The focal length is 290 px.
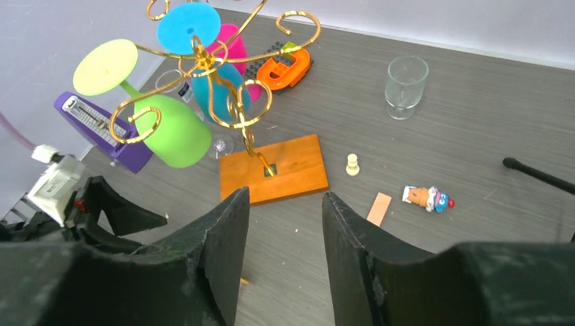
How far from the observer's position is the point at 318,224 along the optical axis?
21.19 inches

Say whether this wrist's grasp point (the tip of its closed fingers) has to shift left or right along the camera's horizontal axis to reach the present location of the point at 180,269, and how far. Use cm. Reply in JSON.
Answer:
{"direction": "left", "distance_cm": 1.9}

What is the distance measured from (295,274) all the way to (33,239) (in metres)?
0.37

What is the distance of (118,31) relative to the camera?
78.4cm

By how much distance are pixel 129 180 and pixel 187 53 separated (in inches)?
18.19

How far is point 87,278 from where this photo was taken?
3.7 centimetres

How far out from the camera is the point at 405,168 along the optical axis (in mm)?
552

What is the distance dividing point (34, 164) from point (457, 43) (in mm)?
1049

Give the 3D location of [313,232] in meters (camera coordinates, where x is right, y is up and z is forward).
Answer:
(0.044, -0.125, 0.533)

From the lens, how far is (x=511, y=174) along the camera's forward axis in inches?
19.92

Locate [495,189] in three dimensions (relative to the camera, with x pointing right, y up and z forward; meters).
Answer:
(0.356, -0.044, 0.501)

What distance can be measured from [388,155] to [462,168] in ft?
0.42

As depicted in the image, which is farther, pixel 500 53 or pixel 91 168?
pixel 91 168

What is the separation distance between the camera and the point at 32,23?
623 mm

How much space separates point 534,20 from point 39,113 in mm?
1082

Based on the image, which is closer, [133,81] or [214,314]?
[214,314]

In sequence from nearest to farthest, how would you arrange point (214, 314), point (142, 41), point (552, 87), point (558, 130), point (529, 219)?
1. point (214, 314)
2. point (529, 219)
3. point (558, 130)
4. point (552, 87)
5. point (142, 41)

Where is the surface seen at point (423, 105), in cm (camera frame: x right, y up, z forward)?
(27.8, 12.1, 60.4)

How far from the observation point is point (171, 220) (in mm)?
605

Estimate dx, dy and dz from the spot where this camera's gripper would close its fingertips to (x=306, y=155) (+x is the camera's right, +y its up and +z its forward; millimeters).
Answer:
(37, 33, 434)

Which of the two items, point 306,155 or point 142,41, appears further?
point 142,41

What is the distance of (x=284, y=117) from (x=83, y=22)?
21.47 inches

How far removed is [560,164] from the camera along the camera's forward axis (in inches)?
19.61

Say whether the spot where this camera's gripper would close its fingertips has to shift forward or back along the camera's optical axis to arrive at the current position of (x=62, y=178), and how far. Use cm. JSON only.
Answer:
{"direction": "forward", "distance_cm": 17.8}

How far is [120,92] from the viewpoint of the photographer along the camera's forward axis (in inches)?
33.28

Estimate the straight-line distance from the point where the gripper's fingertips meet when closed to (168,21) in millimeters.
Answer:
299

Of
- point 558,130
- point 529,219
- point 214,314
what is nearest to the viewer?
point 214,314
